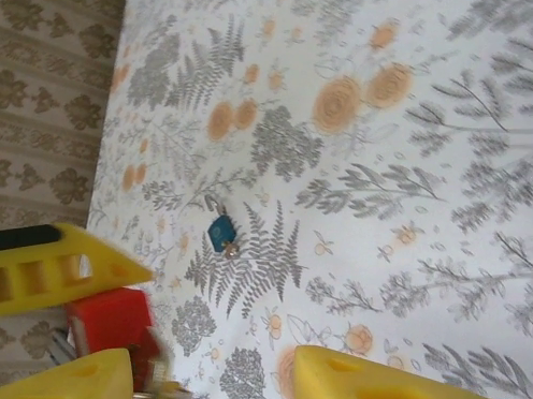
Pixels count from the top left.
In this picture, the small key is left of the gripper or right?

To reach the small key, the hand has to go right.

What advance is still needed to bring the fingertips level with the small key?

The approach-axis offset between the TCP and the small key is 0.259 metres.

